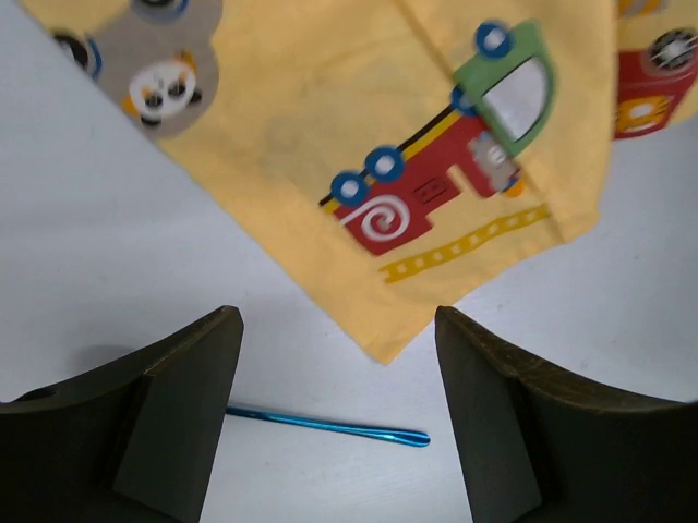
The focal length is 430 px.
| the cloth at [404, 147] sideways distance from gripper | 33 millimetres to the right. |
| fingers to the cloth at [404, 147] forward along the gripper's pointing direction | 103 millimetres. |
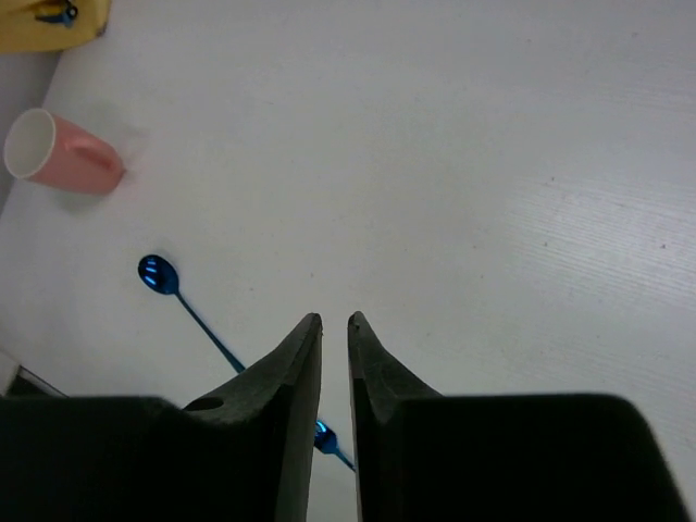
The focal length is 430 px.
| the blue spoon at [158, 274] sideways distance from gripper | 212 millimetres to the left. |
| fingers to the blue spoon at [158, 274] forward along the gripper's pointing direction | 224 millimetres. |
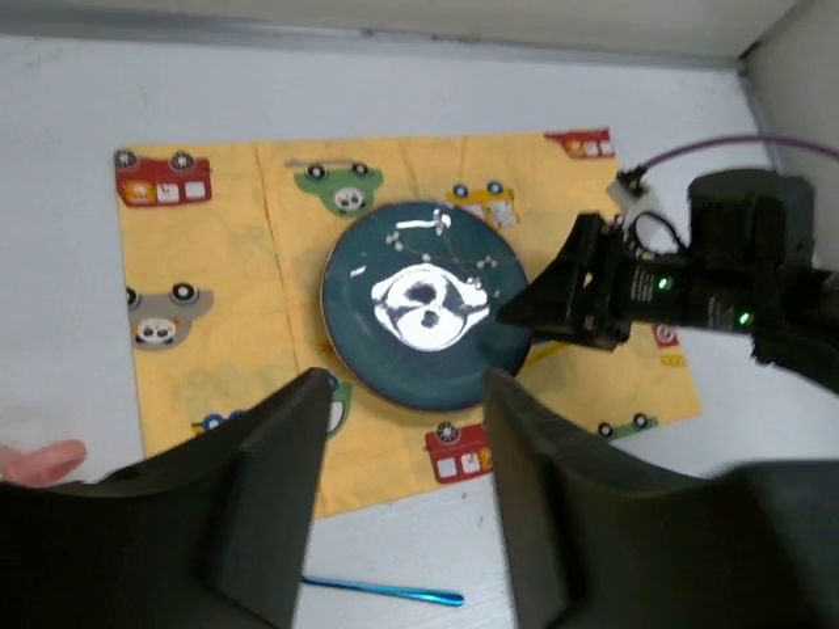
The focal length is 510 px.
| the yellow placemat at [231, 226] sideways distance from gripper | 172 millimetres to the left. |
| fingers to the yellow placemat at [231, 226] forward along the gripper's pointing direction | 289 millimetres. |
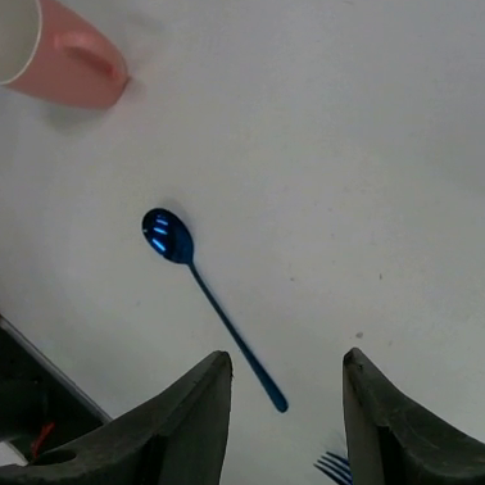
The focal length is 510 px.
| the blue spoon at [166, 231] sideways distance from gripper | 111 millimetres to the left. |
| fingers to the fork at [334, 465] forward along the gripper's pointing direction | 68 millimetres. |
